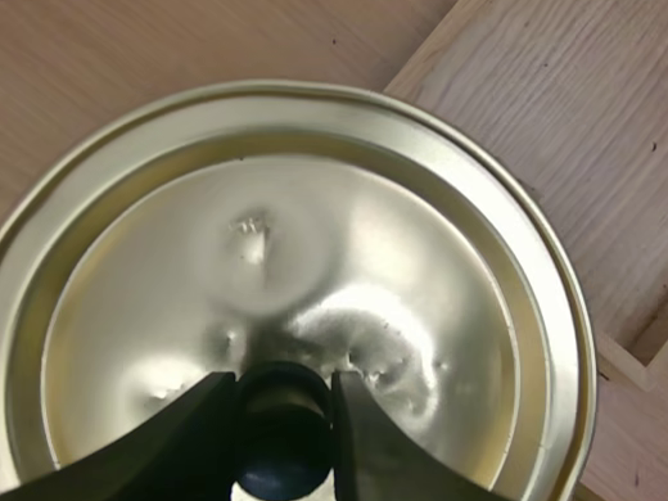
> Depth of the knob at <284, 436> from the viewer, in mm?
roughly 111 mm
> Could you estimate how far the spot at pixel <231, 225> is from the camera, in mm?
roughly 138 mm
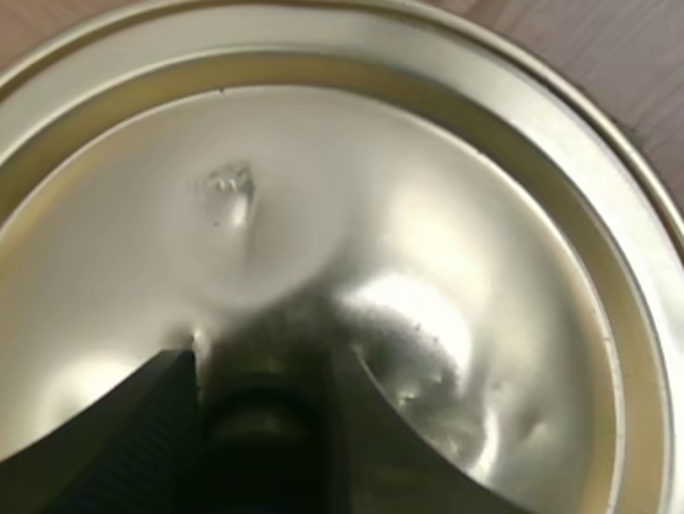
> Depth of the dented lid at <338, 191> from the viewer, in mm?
roughly 147 mm
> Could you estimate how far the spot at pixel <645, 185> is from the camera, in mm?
roughly 144 mm
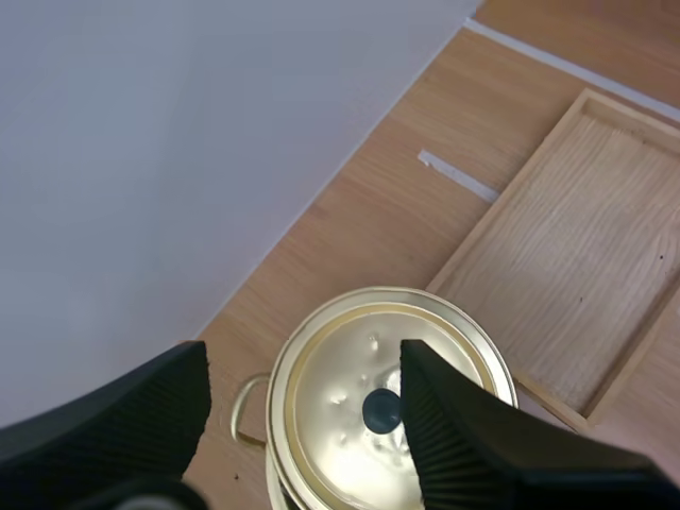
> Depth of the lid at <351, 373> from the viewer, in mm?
roughly 283 mm
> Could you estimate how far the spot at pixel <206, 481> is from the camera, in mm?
roughly 344 mm
